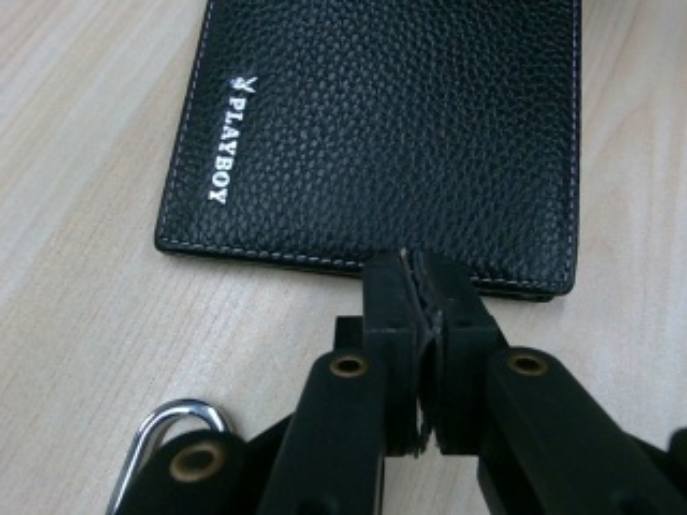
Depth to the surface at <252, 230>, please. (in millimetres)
Depth: 110 millimetres.
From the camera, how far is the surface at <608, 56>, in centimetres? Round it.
14 centimetres or so.
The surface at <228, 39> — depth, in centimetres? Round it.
12 centimetres.
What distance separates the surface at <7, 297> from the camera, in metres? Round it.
Approximately 0.12 metres.
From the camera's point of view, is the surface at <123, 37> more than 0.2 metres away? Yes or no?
No
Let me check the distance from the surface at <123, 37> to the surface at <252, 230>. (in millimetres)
Roughly 76 millimetres in a straight line.
